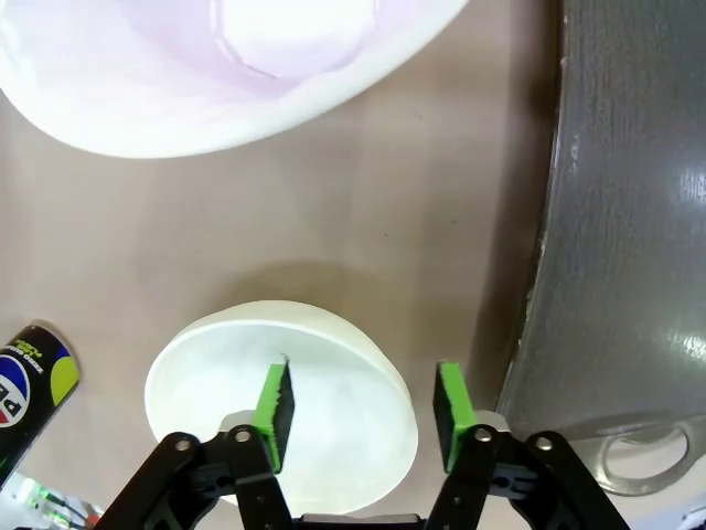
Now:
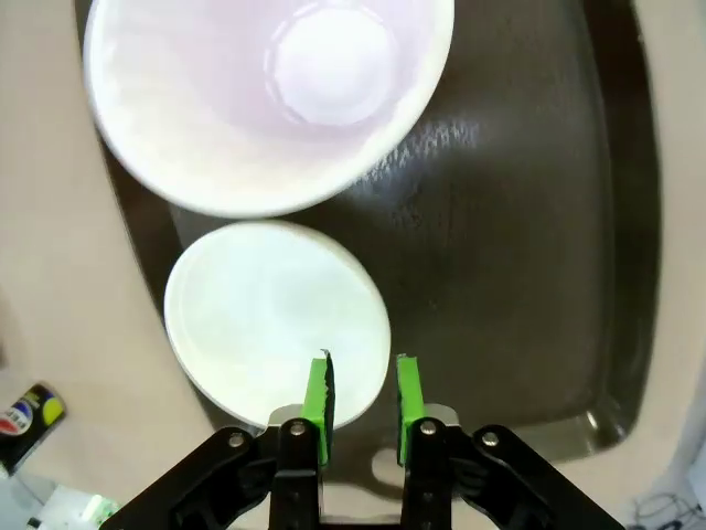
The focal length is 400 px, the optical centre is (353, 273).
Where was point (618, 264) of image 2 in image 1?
out of view
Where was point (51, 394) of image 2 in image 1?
[63, 350]
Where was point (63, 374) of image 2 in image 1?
[108, 316]
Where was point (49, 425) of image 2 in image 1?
[57, 405]
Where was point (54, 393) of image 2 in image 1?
[67, 347]
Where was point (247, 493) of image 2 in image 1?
on the gripper
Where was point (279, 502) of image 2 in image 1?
on the gripper
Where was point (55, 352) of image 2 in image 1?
[109, 272]
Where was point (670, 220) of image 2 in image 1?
out of view
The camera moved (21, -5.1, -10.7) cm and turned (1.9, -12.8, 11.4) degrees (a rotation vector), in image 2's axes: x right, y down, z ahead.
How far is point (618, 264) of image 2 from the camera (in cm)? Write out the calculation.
Match in image 1: out of view, so can't triangulate
Depth ≈ 19.2 cm
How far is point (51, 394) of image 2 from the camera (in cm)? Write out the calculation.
Match in image 1: (63, 350)
Lens distortion: too large to triangulate
Depth ≈ 32.5 cm
